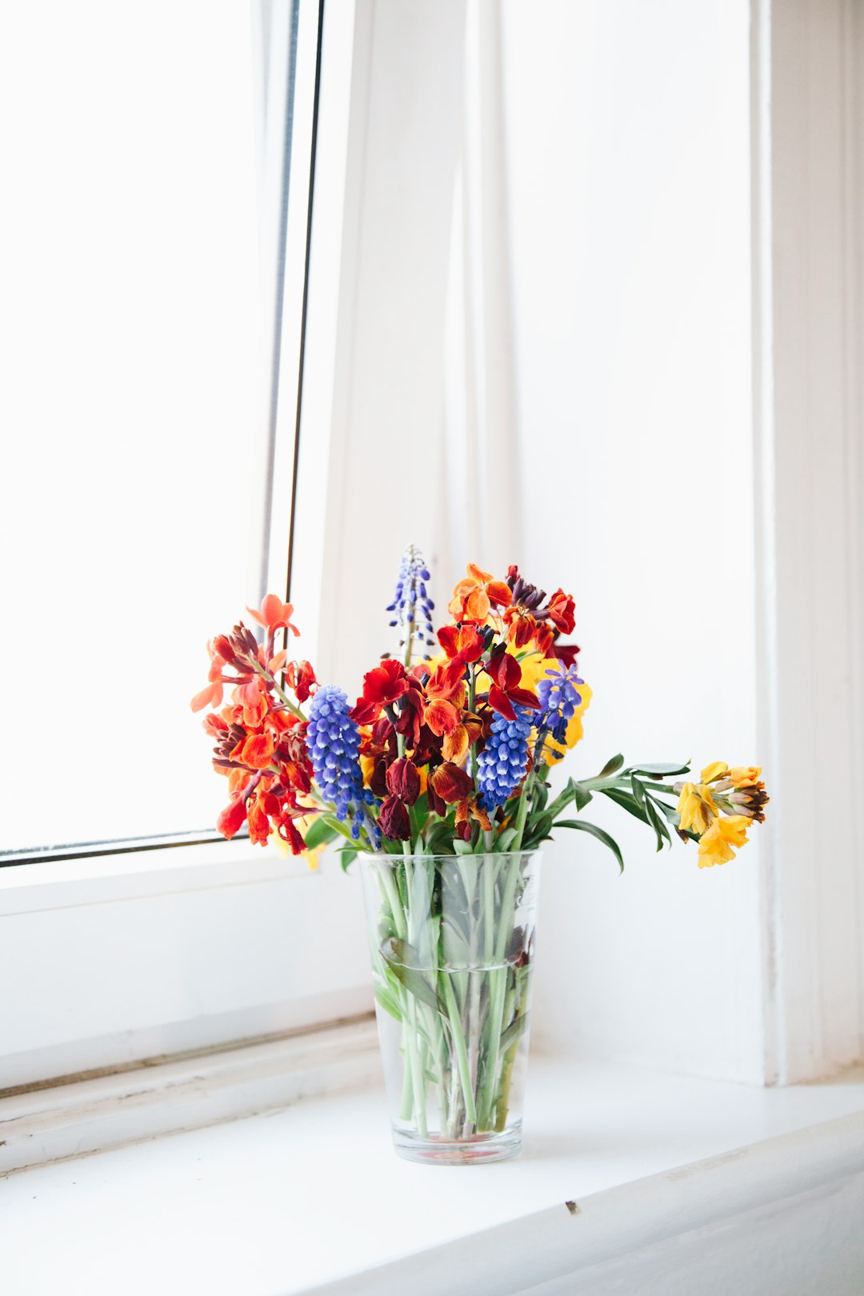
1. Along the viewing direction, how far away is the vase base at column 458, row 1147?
0.731 meters
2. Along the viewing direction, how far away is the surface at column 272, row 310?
0.887 meters
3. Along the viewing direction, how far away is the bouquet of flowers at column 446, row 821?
0.720 meters
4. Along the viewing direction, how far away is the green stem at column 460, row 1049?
0.717 meters
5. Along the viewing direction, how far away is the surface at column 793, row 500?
0.831 meters
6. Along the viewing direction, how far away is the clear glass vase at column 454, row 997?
0.715 meters
